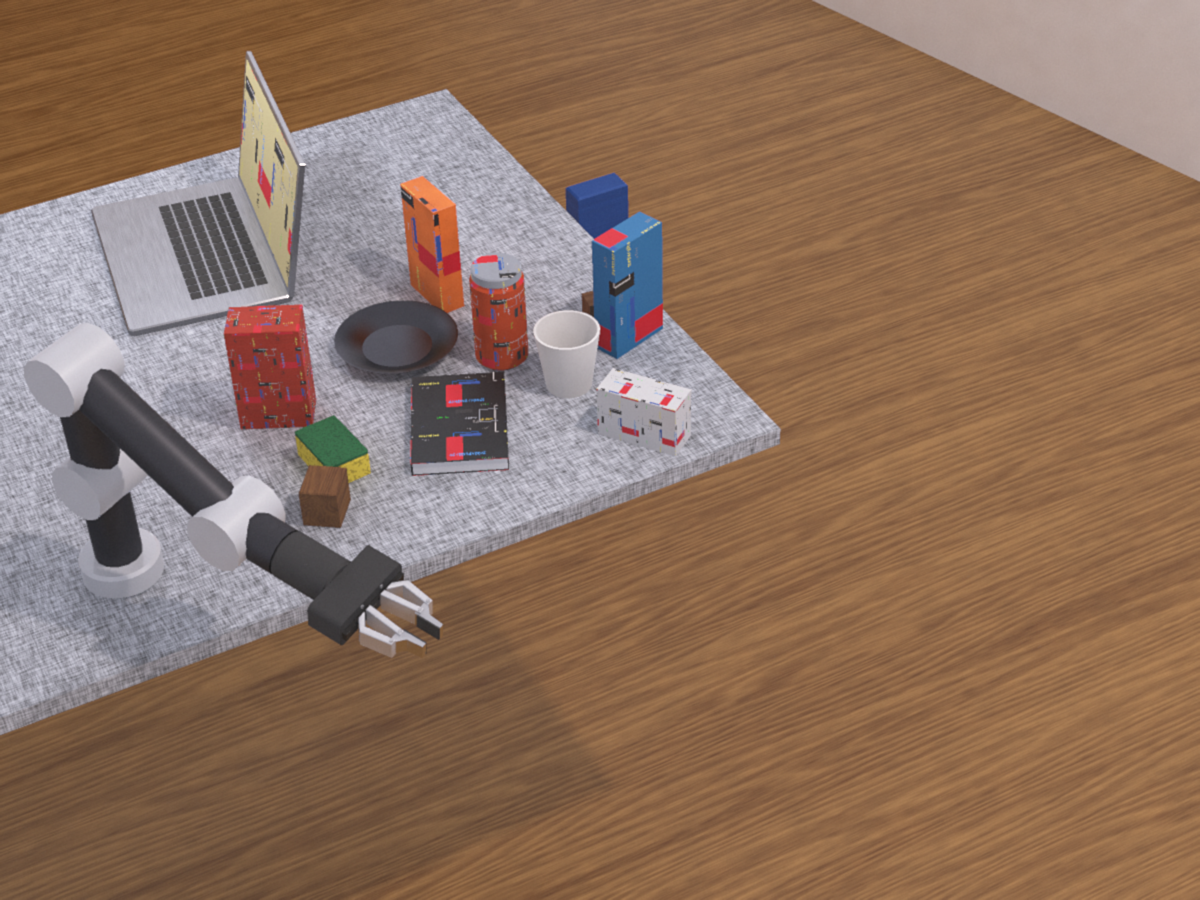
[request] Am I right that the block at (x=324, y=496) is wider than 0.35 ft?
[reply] No.
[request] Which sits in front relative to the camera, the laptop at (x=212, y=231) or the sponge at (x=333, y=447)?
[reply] The sponge.
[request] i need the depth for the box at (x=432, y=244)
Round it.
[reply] 9 ft.
